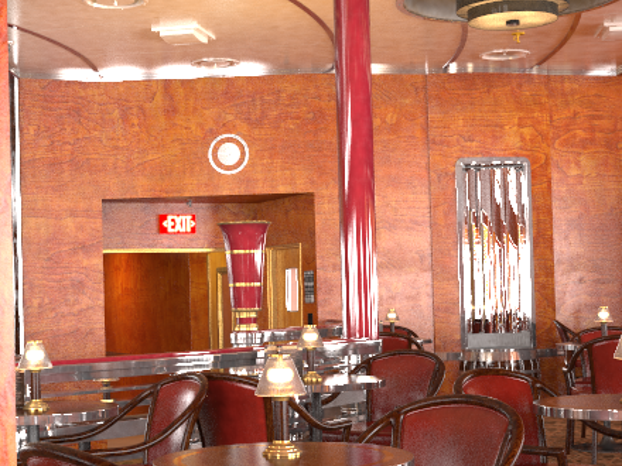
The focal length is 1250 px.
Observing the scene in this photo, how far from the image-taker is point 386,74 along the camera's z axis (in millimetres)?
11831

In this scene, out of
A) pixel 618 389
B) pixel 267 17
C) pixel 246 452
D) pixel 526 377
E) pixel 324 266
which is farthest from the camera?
pixel 324 266

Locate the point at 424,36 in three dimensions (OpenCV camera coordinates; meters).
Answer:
(0.93, -1.62, 10.37)

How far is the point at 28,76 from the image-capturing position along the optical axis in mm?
11436

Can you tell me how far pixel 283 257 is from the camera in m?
12.5

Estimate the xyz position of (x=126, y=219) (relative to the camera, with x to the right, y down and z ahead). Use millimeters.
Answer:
(-1811, -131, 12241)

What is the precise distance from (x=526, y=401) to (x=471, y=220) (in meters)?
7.25

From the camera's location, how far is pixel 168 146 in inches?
460

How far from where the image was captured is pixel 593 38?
423 inches

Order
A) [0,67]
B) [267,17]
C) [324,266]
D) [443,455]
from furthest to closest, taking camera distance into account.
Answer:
[324,266] → [267,17] → [443,455] → [0,67]

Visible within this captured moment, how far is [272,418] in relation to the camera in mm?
4947

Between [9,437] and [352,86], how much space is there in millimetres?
5069

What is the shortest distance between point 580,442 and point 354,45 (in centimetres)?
362

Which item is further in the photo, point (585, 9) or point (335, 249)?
point (335, 249)

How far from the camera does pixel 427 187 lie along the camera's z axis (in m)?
11.9

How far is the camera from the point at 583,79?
12.3 metres

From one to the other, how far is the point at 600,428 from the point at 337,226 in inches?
276

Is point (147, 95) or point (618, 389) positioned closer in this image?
point (618, 389)

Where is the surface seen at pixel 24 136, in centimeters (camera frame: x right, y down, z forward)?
(-262, -89, 1140)

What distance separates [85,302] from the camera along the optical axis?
1155 centimetres

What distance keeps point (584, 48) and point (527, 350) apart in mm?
2784

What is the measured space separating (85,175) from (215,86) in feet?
4.82

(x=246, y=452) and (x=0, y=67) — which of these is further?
(x=246, y=452)
